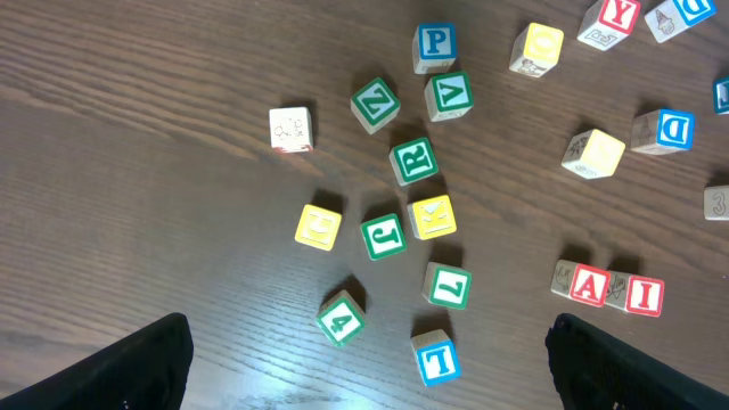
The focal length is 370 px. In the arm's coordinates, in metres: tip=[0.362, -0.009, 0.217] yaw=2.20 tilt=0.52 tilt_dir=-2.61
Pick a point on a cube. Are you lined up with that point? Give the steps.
Cube: at (434, 349)
Where the gripper would land: (350, 260)
Error right in the picture ≈ 0.066 m
Error up in the picture ≈ -0.067 m
Picture right, in the arm's axes = (cos(yaw), sin(yaw)) = (cos(2.20), sin(2.20)) = (-0.589, 0.808)
Picture up, in the arm's axes = (-sin(yaw), cos(yaw)) = (-0.808, -0.589)
Move = error right * picture right + error up * picture up = 0.066 * (-0.589, 0.808) + (-0.067) * (-0.808, -0.589) = (0.015, 0.093) m
New position = tip + move = (0.362, -0.009) + (0.015, 0.093) = (0.377, 0.084) m
Length of the move = sqrt(0.015^2 + 0.093^2) = 0.094 m
Lined up (within 0.02 m)? 0.094 >= 0.02, so no
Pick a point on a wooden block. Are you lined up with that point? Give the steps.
Wooden block: at (611, 16)
Where the gripper would land: (350, 260)
Error right in the picture ≈ 0.211 m
Error up in the picture ≈ 0.204 m
Picture right, in the arm's axes = (cos(yaw), sin(yaw)) = (cos(2.20), sin(2.20)) = (-0.589, 0.808)
Picture up, in the arm's axes = (-sin(yaw), cos(yaw)) = (-0.808, -0.589)
Move = error right * picture right + error up * picture up = 0.211 * (-0.589, 0.808) + 0.204 * (-0.808, -0.589) = (-0.289, 0.050) m
New position = tip + move = (0.362, -0.009) + (-0.289, 0.050) = (0.073, 0.041) m
Length of the move = sqrt((-0.289)^2 + 0.050^2) = 0.293 m
Lined up (within 0.02 m)? 0.293 >= 0.02, so no
